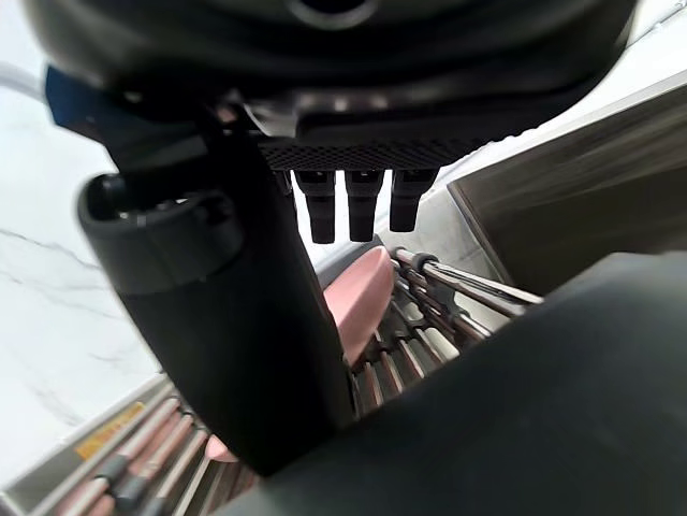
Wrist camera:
Please tell me the depth of pixel [425, 102] as seen from the camera. About 5.1 cm.
I want to know how far pixel [631, 42] is from the camera. It's 45.2 cm away.
depth check: pixel [664, 393] vs pixel [478, 143], which is farther Pixel [478, 143], by depth.
how far away is pixel [448, 368] from the camera in this shot I'd estimate 6.4 cm.
For this image, determine the depth of pixel [93, 197]. Roughly 5.1 cm from the viewpoint.
